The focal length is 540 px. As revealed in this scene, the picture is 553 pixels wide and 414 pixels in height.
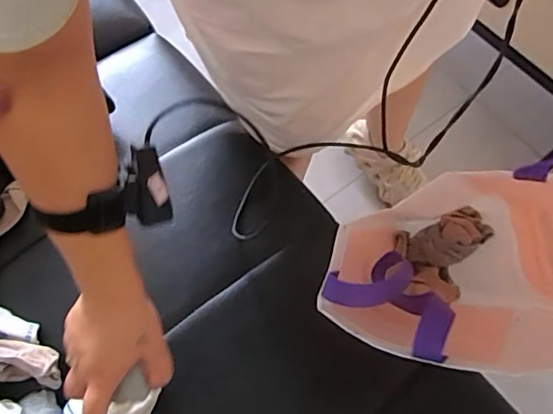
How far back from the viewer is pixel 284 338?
0.66 m

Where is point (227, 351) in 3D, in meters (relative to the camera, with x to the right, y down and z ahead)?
(-0.060, 0.175, 0.641)

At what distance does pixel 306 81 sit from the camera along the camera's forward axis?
22.87 inches

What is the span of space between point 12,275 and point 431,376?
0.52 meters

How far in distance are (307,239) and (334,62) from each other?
0.24m

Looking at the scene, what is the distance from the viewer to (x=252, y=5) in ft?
1.59

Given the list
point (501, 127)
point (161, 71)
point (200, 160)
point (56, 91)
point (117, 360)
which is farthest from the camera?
point (501, 127)

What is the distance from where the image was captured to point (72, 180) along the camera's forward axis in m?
0.36

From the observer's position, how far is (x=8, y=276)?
24.33 inches

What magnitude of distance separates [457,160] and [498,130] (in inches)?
3.79

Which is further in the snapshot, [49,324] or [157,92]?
[157,92]

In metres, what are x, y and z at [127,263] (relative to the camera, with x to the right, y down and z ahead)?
(-0.126, 0.048, 0.437)

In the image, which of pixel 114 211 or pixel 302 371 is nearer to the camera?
pixel 114 211

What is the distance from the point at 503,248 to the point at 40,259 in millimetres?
548

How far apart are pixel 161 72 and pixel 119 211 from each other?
1.507ft

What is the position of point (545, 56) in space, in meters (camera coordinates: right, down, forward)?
(0.449, -0.255, 0.968)

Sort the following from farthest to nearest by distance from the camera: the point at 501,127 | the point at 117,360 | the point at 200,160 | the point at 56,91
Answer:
1. the point at 501,127
2. the point at 200,160
3. the point at 117,360
4. the point at 56,91

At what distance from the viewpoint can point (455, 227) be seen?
66.3 cm

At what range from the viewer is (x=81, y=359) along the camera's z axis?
44.6 cm

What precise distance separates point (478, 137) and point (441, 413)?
71.2 cm

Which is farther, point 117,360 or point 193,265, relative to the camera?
point 193,265

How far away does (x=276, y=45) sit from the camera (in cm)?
53.1

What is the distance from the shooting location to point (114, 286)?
0.44 metres
